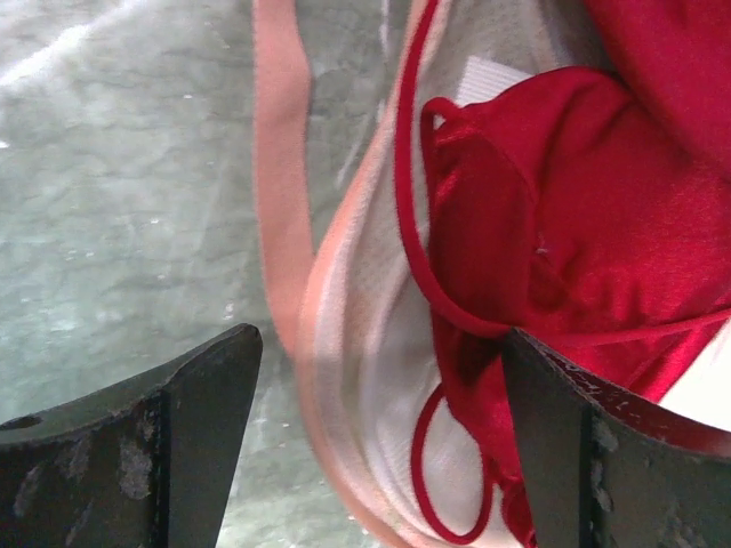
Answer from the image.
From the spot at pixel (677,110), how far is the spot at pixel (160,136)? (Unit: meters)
0.154 meters.

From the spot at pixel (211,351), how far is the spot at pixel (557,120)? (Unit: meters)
0.124 meters.

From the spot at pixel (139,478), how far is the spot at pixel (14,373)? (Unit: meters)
0.104 meters.

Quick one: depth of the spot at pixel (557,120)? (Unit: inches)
6.1 inches.

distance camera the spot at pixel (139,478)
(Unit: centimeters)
8.4 centimeters.

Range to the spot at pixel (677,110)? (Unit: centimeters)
14.1 centimeters.

